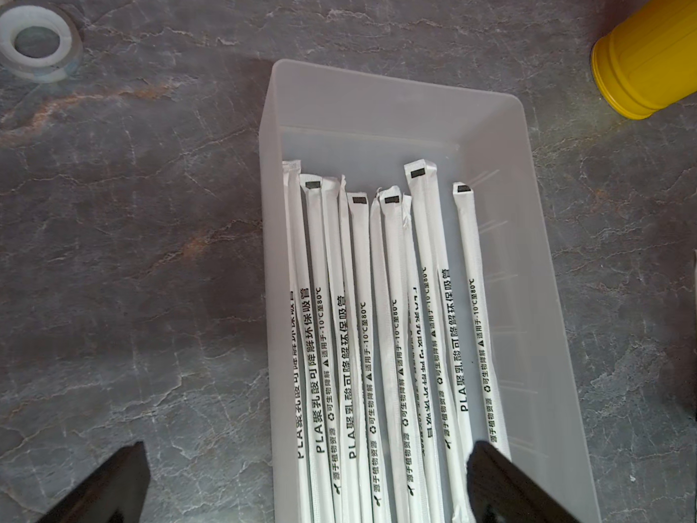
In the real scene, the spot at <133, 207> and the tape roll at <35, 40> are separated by 0.113 metres, point to point.
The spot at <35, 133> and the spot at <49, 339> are 0.113 metres apart.
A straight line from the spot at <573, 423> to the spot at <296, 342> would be 0.167 metres long.
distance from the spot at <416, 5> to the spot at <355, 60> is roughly 0.090 metres
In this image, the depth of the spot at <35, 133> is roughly 0.175 metres.
